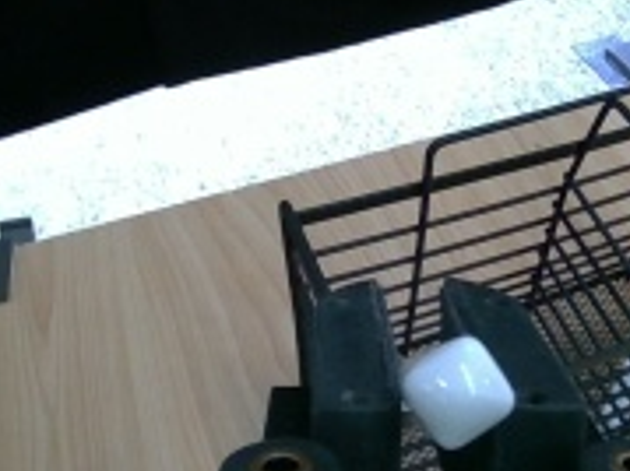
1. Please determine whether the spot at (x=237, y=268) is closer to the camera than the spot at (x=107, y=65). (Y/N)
Y
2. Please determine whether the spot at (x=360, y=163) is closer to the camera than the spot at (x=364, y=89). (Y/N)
Y
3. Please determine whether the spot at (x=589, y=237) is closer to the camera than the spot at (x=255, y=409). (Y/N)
N
